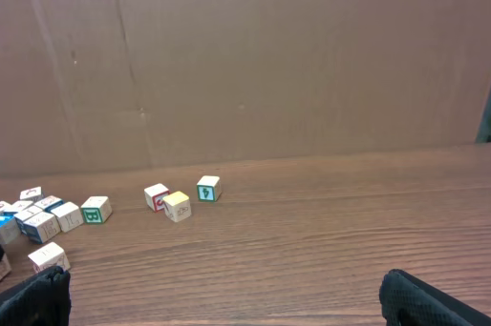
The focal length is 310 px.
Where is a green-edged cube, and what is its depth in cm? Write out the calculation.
Position in the image: (209, 184)
Edge pixels: (209, 176), (209, 201)
Size in pixels = 201 − 176 = 25 px
Physical size ≈ 4.0 cm
Distance = focal length × physical size / size in pixels = 310 × 4.0 / 25 = 49.6 cm
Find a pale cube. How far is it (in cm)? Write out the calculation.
Position in the image: (67, 213)
Edge pixels: (62, 205), (74, 227)
Size in pixels = √((74 − 62)² + (227 − 205)²) = 25 px
Physical size ≈ 3.7 cm
Distance = focal length × physical size / size in pixels = 310 × 3.7 / 25 = 45.9 cm
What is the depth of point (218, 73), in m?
0.56
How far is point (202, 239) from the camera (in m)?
0.41
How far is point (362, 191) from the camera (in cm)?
49.3
